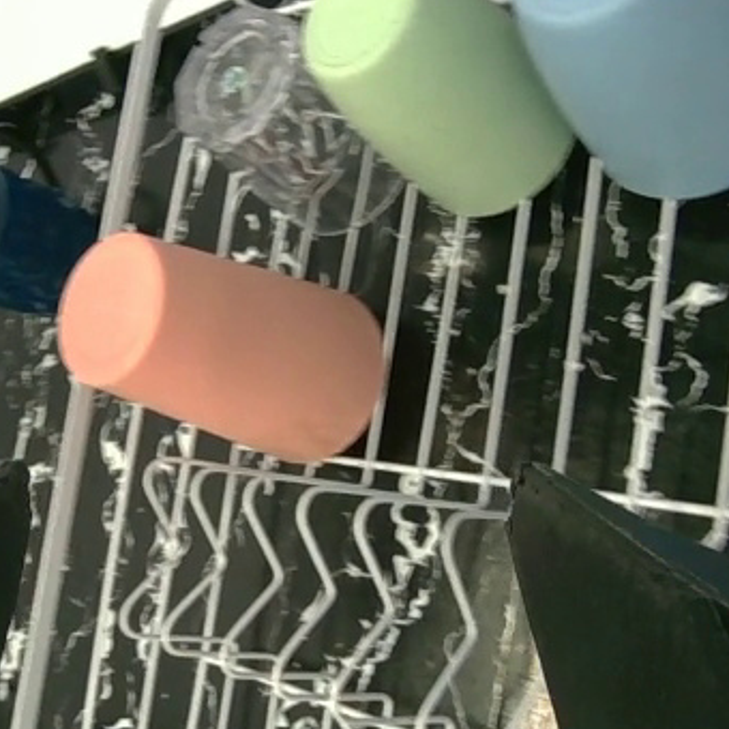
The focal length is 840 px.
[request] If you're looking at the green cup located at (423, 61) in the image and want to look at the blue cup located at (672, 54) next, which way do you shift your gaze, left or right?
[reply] right
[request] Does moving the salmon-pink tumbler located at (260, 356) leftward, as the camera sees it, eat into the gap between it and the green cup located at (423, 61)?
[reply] no
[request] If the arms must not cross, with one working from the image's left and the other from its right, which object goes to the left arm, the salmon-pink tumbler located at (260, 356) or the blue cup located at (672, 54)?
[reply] the salmon-pink tumbler
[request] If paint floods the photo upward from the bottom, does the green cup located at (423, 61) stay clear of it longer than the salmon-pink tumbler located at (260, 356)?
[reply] yes
